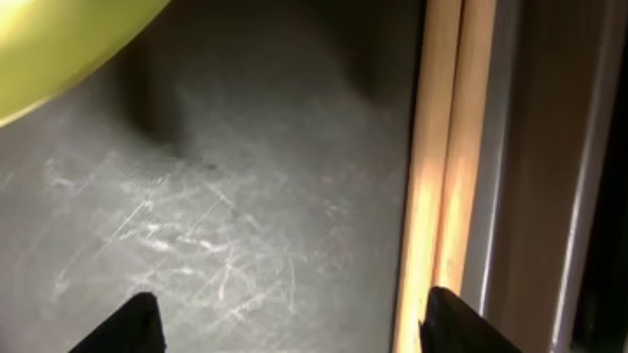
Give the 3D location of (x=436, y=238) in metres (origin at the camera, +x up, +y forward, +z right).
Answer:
(-0.015, 0.140, 0.029)

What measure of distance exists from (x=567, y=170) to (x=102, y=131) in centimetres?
10.4

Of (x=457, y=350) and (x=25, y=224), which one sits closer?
(x=457, y=350)

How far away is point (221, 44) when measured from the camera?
11.7 cm

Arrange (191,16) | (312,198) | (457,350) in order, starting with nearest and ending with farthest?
(457,350), (191,16), (312,198)

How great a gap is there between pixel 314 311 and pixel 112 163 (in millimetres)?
63

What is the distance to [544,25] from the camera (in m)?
0.121

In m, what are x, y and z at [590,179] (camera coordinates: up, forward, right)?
(0.000, 0.130, 0.061)

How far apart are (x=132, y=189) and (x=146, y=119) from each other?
0.056 ft

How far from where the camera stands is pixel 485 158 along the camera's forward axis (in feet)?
0.434

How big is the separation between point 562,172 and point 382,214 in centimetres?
4.2

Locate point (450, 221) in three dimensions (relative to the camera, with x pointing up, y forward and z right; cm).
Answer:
(-1.0, 13.7, 3.2)

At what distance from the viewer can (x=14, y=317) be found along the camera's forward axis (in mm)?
135

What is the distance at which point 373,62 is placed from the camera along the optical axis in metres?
0.124

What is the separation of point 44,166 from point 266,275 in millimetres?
58

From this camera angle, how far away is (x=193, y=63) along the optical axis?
0.118 m

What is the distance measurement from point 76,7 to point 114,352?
60 mm

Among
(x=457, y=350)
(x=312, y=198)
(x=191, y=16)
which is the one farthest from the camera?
(x=312, y=198)

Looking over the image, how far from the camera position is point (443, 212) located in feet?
0.450

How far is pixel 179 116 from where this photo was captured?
12.2 cm

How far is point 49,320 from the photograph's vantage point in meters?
0.137

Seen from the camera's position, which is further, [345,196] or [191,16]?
[345,196]

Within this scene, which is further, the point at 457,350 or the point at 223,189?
the point at 223,189
